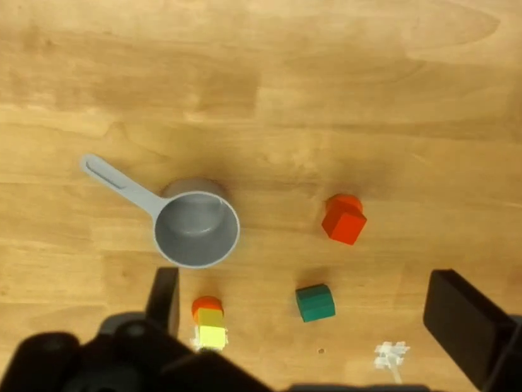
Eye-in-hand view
1. depth check: the red cube @ [345, 226] vs the green many-sided block @ [315, 303], which is farther
Format: JSON
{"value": "green many-sided block"}
2. Hey, how wide's the green many-sided block @ [315, 303]? (Unit: cm) Format: JSON
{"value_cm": 4.3}
3. What's the range from the camera to the grey cup @ [196, 233]? (Unit: cm) Format: JSON
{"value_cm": 51.9}
4. 7 cm of clearance, enough for the red cube @ [345, 226]? Format: JSON
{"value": true}
5. The yellow cube @ [210, 332] — depth? (Unit: cm) Format: JSON
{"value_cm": 52.0}
